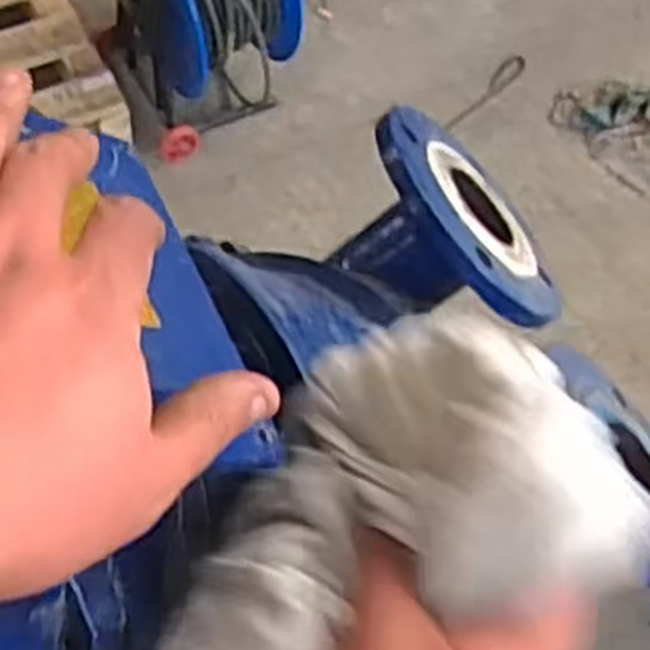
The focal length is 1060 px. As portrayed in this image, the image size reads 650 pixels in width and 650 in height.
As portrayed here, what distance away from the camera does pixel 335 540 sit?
1.373ft

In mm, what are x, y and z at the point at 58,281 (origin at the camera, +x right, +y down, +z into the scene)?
(-73, -12, 285)

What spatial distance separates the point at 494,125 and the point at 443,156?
1268 millimetres

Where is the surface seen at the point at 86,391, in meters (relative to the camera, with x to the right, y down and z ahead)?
(-0.062, 0.017, 0.267)

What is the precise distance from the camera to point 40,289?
280 mm

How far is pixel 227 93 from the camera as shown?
1958 mm

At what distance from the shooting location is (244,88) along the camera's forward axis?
6.442ft

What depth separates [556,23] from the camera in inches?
86.00

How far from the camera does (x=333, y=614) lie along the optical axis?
0.40 meters

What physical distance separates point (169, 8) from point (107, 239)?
1476 millimetres

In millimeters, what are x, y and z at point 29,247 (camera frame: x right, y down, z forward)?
(-83, -22, 290)

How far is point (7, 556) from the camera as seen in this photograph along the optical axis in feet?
0.81

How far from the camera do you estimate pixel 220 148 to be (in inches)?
76.05

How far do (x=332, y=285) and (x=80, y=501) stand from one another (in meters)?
0.47

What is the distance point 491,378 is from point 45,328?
207mm

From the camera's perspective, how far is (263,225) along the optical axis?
6.121ft

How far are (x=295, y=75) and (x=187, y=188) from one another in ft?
1.21

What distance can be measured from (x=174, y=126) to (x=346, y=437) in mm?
1487
